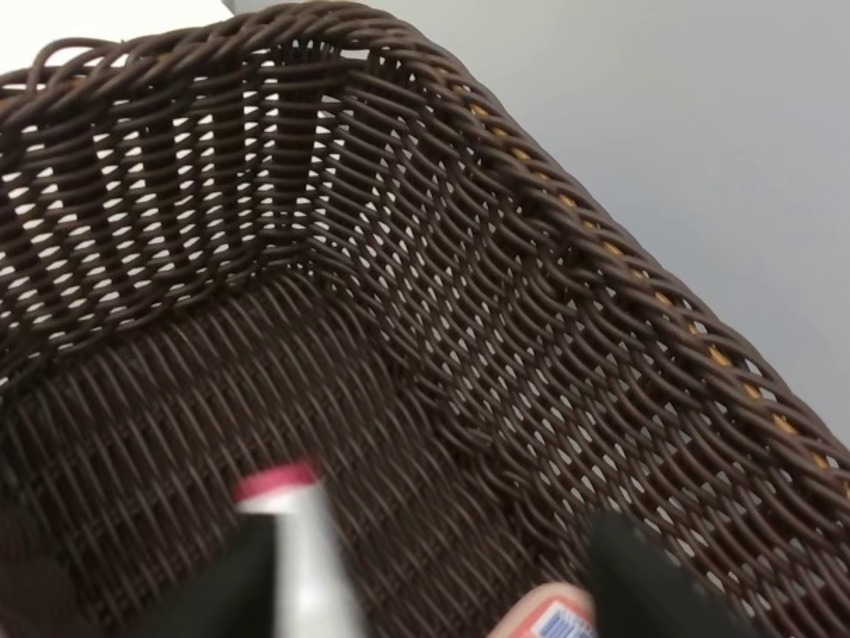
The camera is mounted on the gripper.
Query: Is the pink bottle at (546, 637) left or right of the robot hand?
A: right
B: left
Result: A
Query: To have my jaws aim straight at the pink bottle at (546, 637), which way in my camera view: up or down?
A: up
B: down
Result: B
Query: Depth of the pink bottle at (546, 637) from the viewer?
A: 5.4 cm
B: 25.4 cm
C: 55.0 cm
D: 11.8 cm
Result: B
